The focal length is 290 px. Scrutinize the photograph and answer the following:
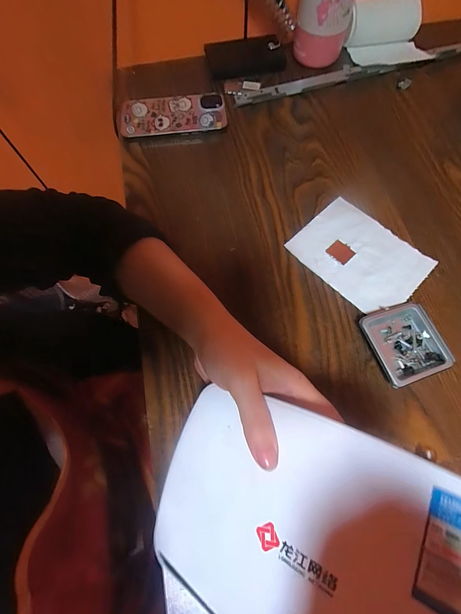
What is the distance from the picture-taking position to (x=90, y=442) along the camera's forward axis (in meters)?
0.276

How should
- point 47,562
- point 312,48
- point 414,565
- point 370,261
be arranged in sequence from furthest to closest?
1. point 312,48
2. point 370,261
3. point 47,562
4. point 414,565

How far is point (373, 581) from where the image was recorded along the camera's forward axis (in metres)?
0.129

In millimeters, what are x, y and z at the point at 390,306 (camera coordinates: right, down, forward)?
(166, -1, 298)

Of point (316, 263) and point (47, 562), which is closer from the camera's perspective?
point (47, 562)

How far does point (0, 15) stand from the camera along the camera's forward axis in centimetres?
35.5

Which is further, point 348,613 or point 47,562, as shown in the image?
point 47,562

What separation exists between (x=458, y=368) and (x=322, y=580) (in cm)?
23.4

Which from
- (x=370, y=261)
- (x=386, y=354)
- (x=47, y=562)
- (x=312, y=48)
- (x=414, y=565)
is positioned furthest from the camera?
(x=312, y=48)

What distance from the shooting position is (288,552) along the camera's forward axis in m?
0.148

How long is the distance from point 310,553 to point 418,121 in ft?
1.605

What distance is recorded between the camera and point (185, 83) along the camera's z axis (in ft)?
1.678

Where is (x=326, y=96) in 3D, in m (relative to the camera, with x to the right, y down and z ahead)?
(0.137, -0.301, 0.409)

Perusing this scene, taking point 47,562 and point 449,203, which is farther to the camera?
point 449,203

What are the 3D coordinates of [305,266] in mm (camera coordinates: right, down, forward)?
(85, -46, 323)

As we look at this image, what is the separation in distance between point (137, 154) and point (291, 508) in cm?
44.8

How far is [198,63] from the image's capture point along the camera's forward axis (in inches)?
18.79

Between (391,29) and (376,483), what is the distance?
0.571m

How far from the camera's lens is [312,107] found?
15.90 inches

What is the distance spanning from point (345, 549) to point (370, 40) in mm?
594

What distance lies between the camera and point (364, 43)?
0.419 metres

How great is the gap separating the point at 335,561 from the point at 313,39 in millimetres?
549

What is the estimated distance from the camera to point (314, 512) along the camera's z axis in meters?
0.148
